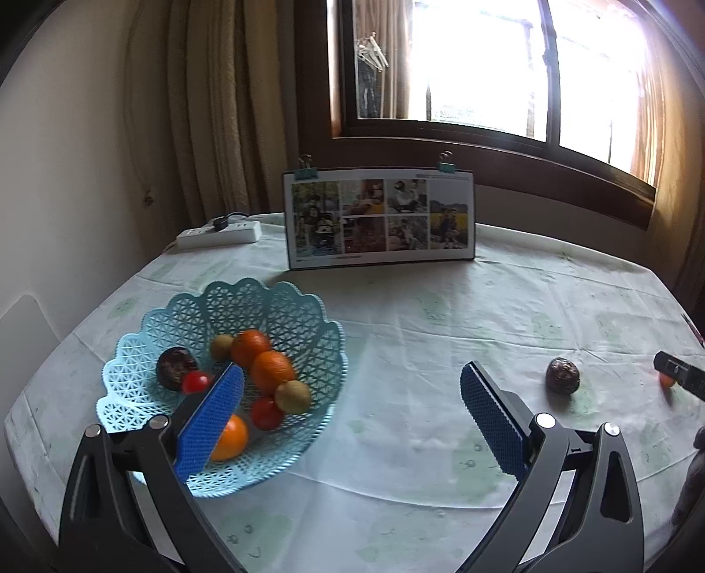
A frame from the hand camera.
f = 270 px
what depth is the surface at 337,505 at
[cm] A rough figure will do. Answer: around 14 cm
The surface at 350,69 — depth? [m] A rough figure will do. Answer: around 0.68 m
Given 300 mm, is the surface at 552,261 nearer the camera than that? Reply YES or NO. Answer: NO
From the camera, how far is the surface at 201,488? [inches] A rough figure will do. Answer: around 4 in
